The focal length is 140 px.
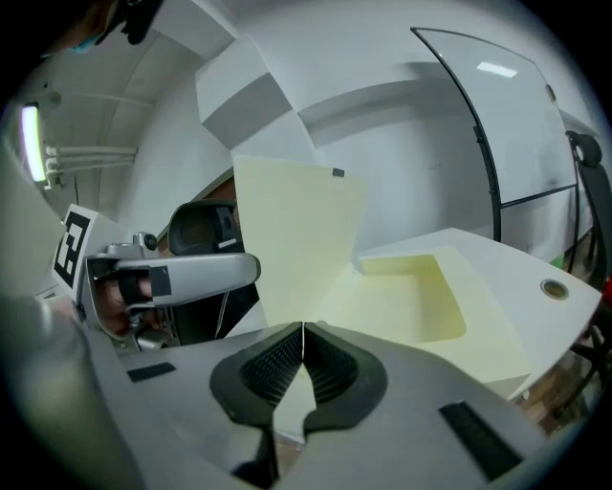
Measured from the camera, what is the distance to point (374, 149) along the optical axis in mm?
610

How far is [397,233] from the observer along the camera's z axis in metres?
0.697

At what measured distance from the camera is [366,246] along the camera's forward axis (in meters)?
0.765

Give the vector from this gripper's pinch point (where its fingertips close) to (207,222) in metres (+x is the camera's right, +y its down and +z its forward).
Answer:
(-0.348, -0.142, 0.342)

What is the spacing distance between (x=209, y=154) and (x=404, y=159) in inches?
44.18

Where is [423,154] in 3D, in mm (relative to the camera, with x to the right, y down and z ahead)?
(594, -475, 541)

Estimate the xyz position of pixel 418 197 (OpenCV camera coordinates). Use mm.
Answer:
(576, -257, 614)

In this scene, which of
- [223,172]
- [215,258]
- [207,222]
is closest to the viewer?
[215,258]

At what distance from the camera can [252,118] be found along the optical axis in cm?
50.9

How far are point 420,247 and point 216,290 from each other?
1.917 feet

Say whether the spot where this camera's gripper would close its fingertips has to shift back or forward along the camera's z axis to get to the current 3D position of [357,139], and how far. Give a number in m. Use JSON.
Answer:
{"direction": "forward", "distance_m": 0.510}

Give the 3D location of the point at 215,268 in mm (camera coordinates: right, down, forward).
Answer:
(-61, 14, 86)

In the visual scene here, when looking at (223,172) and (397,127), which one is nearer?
(397,127)

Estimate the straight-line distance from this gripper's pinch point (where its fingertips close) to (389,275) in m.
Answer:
0.314

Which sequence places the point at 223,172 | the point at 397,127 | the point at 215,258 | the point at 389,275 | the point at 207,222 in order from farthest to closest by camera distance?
the point at 223,172 → the point at 397,127 → the point at 207,222 → the point at 389,275 → the point at 215,258

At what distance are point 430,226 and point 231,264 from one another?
906 millimetres

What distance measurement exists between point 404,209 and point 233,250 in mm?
838

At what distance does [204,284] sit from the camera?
8.0 centimetres

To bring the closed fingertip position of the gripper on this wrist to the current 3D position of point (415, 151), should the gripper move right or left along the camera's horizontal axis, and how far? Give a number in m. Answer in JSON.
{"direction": "right", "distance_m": 0.560}

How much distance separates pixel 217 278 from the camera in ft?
0.281

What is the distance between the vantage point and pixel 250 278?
0.100m

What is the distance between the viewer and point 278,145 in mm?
568

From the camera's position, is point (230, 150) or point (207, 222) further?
point (230, 150)

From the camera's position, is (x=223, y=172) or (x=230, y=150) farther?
(x=223, y=172)

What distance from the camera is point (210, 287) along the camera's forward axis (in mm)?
82

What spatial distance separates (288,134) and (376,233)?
656 mm
